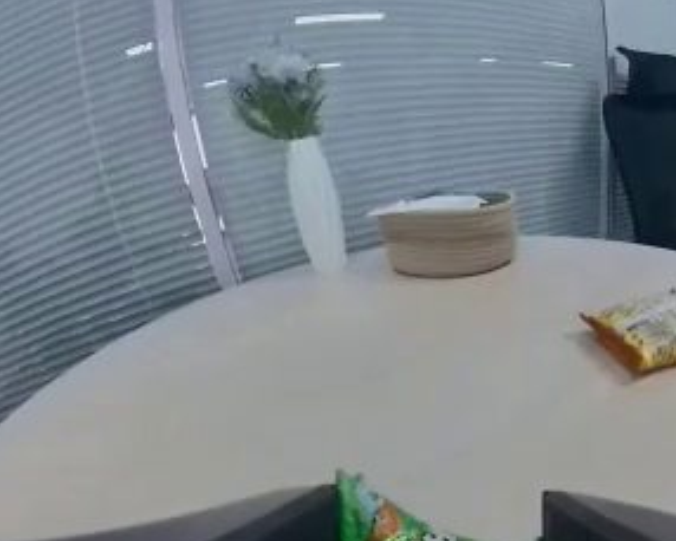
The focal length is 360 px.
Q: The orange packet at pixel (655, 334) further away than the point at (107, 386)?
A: No.
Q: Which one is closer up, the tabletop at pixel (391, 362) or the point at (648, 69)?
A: tabletop at pixel (391, 362)
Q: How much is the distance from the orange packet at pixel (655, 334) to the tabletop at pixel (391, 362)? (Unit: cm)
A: 21.2
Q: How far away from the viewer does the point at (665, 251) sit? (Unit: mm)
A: 370
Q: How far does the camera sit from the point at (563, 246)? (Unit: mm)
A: 476
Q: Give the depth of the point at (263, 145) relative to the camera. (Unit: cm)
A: 71.0
